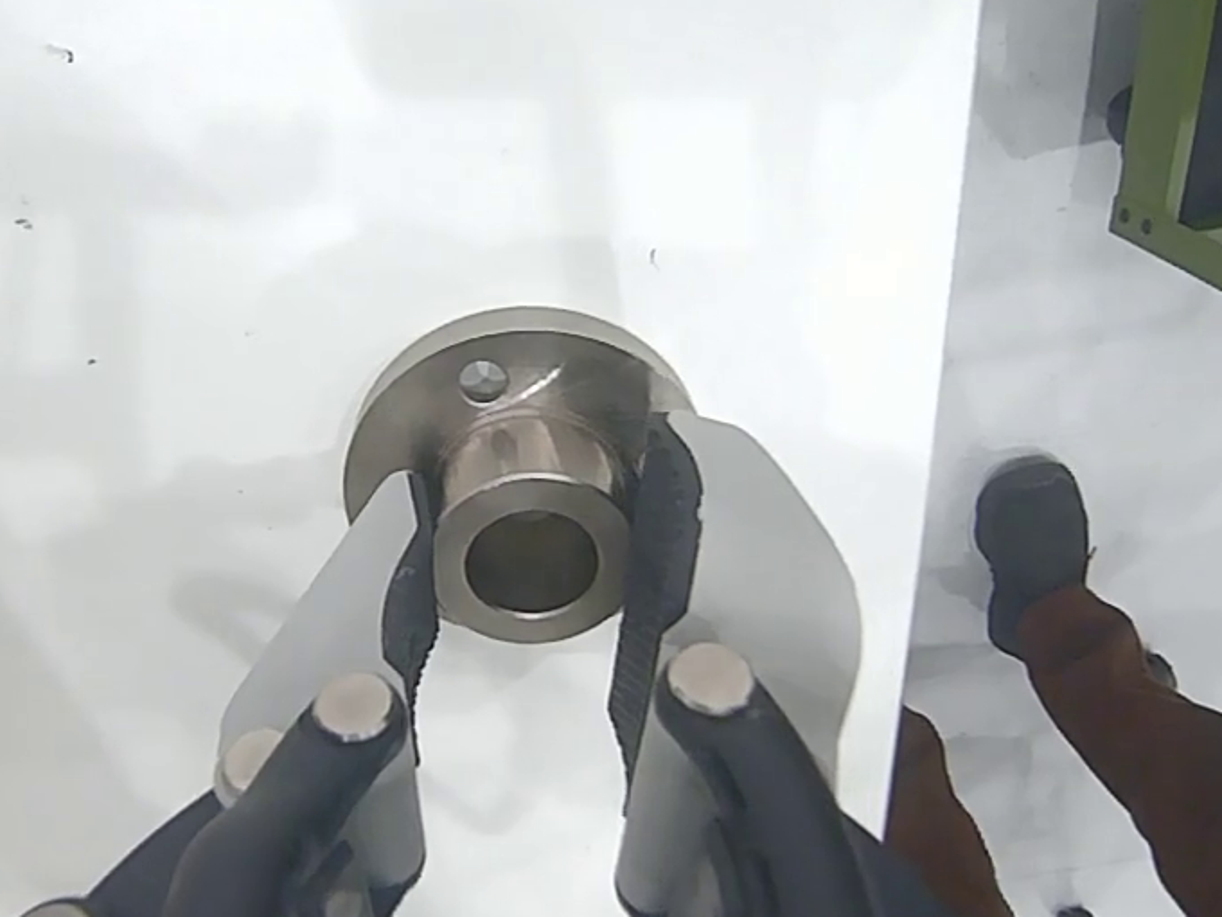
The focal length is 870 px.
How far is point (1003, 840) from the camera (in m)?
1.244
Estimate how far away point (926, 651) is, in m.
1.027
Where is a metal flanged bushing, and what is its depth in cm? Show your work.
Location: (522, 410)
Edges: (452, 619), (558, 309)
Size in the image = sqrt((558 - 452)^2 + (619 - 309)^2) = 328 px
Physical size: about 4.5 cm
Depth = focal length * physical size / size in the image = 870 * 4.5 / 328 = 11.9 cm
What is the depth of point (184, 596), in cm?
14.8
